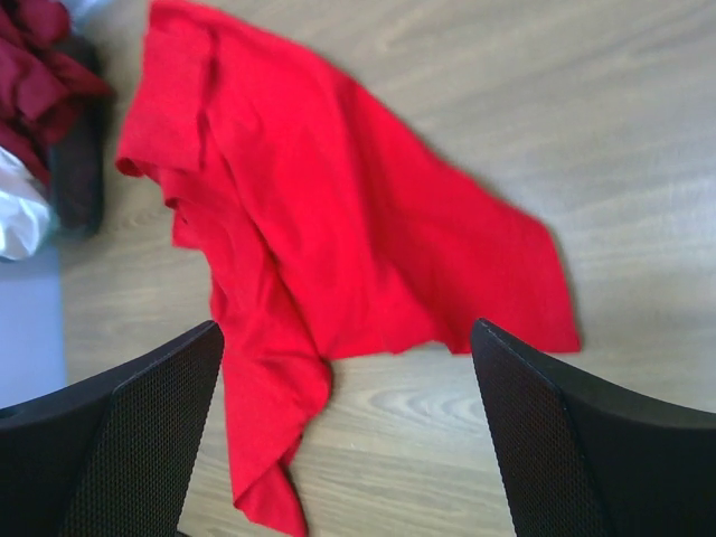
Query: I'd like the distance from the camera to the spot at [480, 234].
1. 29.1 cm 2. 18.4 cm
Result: 1. 29.1 cm
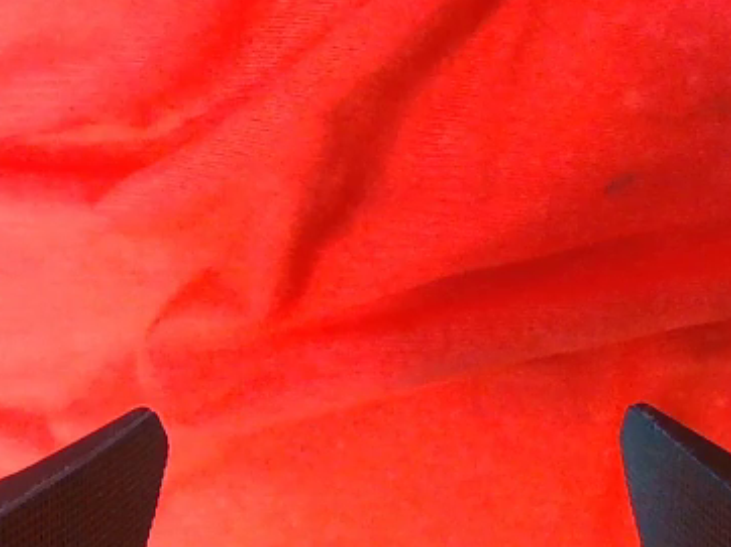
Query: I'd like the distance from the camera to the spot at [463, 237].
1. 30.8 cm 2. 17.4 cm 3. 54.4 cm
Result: 2. 17.4 cm
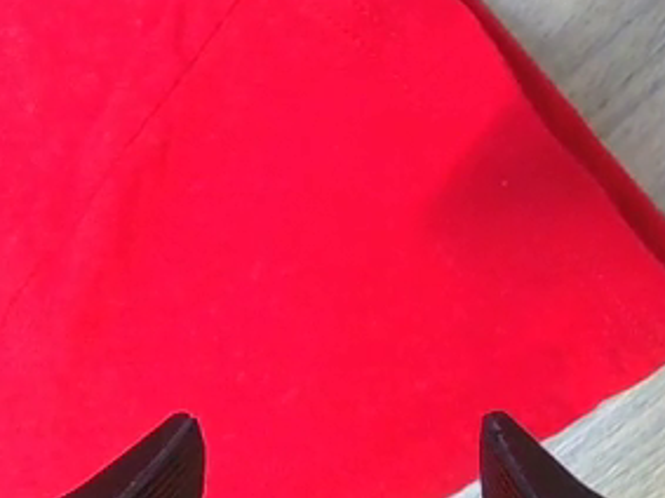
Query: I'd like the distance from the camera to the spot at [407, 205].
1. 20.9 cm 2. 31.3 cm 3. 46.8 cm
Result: 1. 20.9 cm
